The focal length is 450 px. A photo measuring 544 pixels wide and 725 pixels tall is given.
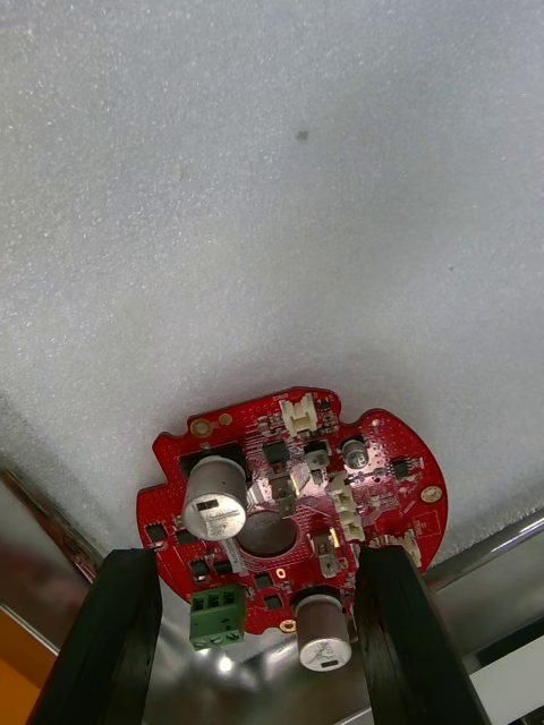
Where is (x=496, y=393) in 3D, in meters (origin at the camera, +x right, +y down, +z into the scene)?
(0.075, 0.013, 0.140)

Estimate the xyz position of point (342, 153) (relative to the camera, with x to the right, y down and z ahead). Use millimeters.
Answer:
(20, -48, 107)

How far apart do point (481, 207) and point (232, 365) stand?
0.08 meters

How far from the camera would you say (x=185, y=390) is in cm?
12.0

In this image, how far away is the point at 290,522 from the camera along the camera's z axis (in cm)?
13.2

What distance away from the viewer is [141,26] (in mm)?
91

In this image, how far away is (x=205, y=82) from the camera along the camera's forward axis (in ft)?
0.32

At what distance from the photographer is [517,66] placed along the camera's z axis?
108 mm

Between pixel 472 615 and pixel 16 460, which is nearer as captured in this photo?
pixel 16 460

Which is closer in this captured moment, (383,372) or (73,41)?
(73,41)

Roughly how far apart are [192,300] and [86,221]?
0.099 feet

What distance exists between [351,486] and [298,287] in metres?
0.06

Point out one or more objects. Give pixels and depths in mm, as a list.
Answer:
- round red circuit board (288, 509): 125 mm

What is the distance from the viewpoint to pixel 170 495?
0.13 meters

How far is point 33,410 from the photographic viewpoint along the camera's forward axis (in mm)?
114

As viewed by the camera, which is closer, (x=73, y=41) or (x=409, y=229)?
(x=73, y=41)

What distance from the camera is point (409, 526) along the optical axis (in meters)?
0.13

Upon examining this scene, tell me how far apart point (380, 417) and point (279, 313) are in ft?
0.13
